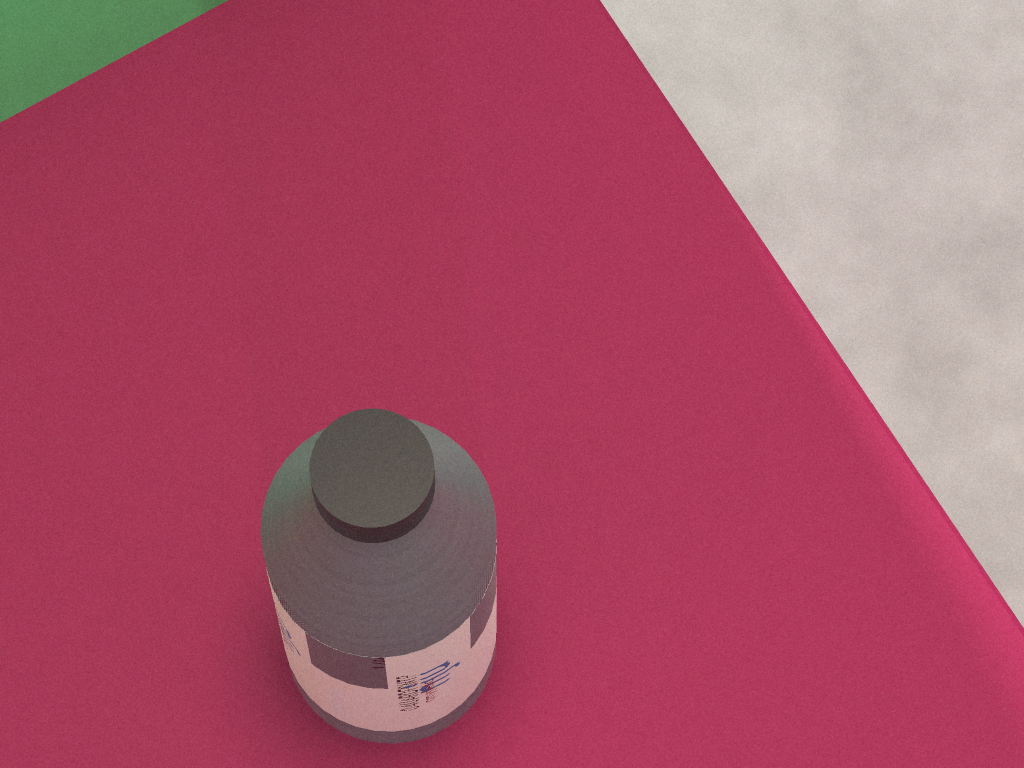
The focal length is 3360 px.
depth of the bottle @ <383, 575> ... 825 mm
depth of point <378, 518> ... 800 mm
depth of point <297, 604> ... 842 mm
depth of point <372, 485> ... 803 mm
